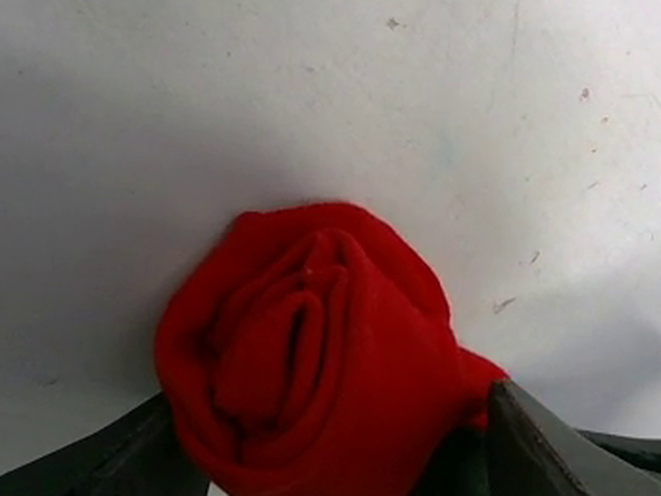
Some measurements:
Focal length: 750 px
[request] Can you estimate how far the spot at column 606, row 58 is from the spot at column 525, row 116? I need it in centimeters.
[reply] The 3D distance between the spot at column 525, row 116 and the spot at column 606, row 58 comes to 2.3 centimeters.
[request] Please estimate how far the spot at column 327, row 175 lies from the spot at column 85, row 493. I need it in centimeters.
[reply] The vector from the spot at column 327, row 175 to the spot at column 85, row 493 has a length of 7.5 centimeters.
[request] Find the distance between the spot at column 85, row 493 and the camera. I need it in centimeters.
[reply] The distance from the camera to the spot at column 85, row 493 is 8.5 centimeters.
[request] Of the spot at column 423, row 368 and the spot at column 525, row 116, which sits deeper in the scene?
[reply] Of the spot at column 423, row 368 and the spot at column 525, row 116, the one with the larger depth is the spot at column 525, row 116.
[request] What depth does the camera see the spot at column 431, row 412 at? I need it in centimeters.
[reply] Relative to the camera, the spot at column 431, row 412 sits at a depth of 13.9 centimeters.
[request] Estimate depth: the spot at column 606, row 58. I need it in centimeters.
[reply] The depth of the spot at column 606, row 58 is 16.1 centimeters.
